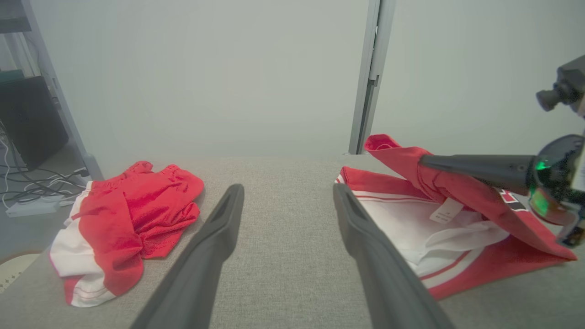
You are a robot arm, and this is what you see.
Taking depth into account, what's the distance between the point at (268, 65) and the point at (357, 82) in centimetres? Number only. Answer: 28.1
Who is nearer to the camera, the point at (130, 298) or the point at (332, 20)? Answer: point at (130, 298)
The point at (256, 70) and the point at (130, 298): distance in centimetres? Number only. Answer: 64.6
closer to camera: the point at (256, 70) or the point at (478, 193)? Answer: point at (478, 193)
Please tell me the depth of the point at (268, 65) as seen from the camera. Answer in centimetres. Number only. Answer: 67.4
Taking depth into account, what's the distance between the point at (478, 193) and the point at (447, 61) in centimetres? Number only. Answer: 67.4
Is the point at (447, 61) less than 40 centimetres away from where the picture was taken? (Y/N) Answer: N
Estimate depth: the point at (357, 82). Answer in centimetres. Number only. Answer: 70.5
